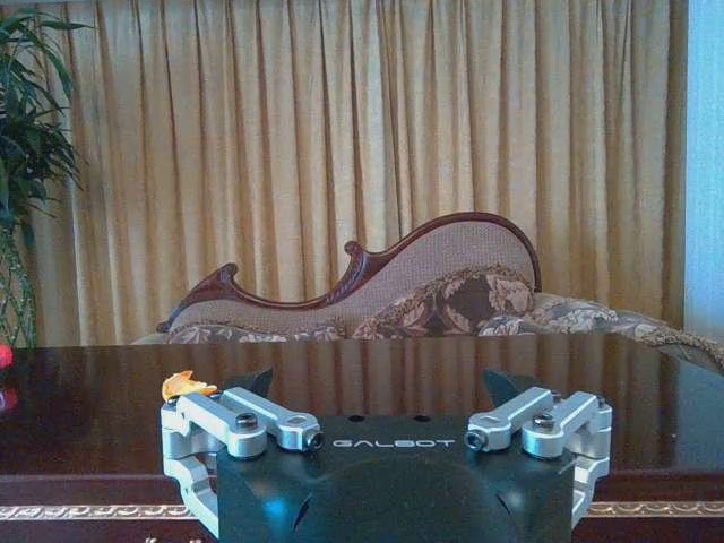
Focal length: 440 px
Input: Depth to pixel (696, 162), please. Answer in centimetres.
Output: Somewhere near 192.4 centimetres.
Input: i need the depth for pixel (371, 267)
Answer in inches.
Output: It's roughly 77.4 inches from the lens.
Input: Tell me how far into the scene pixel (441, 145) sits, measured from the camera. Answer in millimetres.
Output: 2456 millimetres from the camera.
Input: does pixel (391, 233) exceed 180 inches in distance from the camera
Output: no
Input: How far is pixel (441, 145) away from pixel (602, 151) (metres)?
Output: roughly 0.849 metres
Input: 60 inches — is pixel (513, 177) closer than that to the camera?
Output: no
